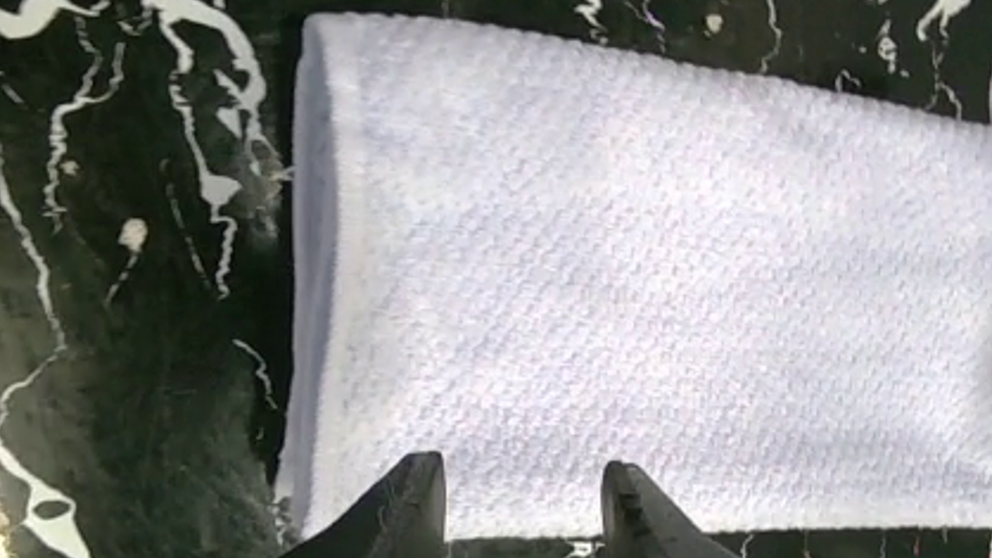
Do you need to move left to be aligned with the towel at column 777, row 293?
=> No
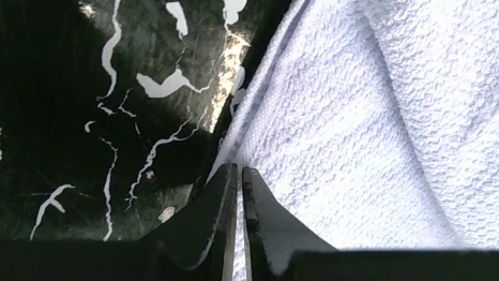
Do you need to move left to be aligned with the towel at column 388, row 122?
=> No
